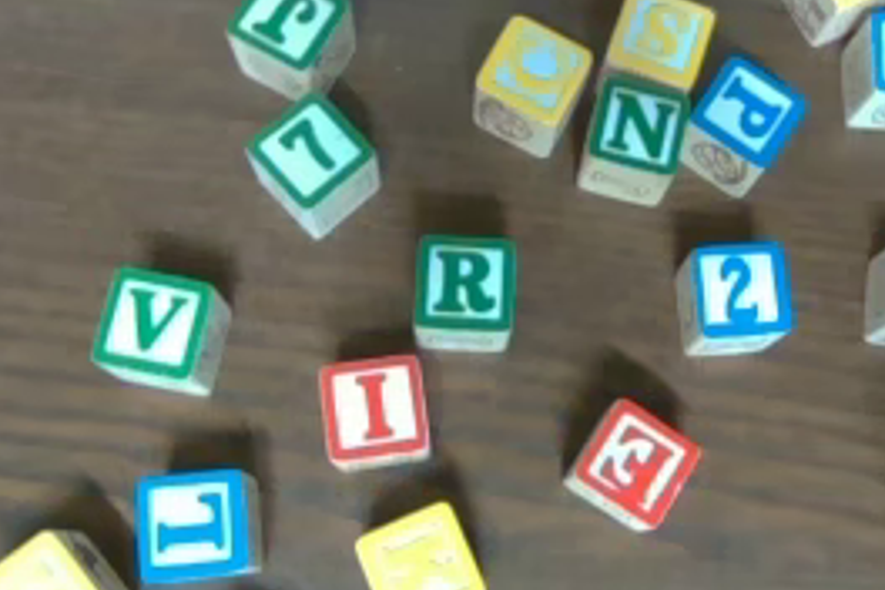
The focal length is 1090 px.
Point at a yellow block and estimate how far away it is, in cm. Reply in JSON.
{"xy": [410, 551], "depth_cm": 31.7}
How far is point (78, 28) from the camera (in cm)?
37.0
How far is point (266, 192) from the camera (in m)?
0.366
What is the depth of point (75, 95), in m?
0.366
